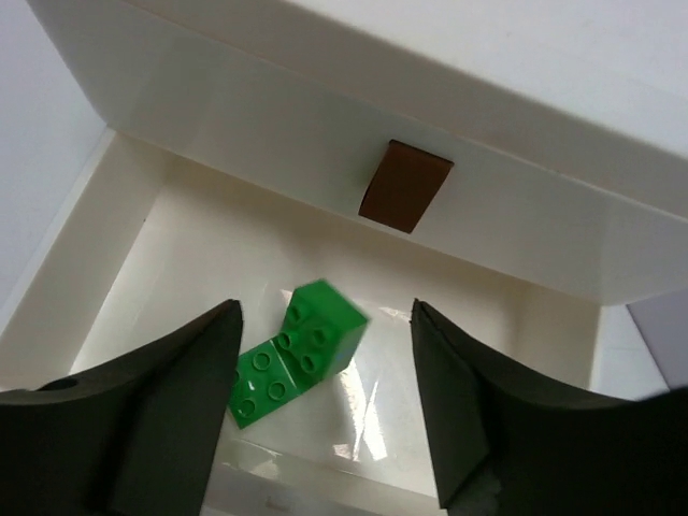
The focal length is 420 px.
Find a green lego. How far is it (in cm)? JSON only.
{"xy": [260, 390], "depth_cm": 20.4}
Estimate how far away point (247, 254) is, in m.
0.238
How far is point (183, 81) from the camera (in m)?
0.129
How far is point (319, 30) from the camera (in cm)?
9.5
